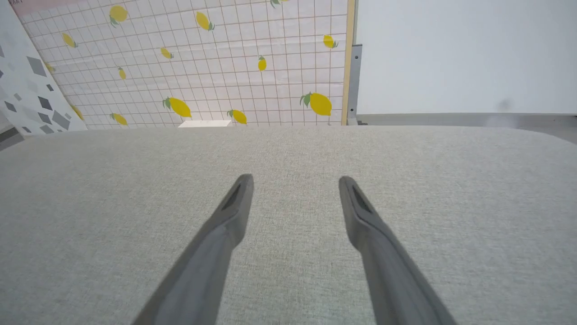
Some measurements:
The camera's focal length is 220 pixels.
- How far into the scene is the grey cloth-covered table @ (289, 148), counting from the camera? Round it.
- Approx. 30 cm.
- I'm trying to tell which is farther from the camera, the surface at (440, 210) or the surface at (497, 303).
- The surface at (440, 210).
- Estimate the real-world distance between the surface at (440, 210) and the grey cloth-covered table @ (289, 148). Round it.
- Approx. 18 cm.
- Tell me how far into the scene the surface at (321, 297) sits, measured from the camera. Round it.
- Approx. 14 cm.
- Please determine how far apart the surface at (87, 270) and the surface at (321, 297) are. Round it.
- Approx. 19 cm.
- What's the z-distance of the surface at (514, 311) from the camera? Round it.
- Approx. 13 cm.
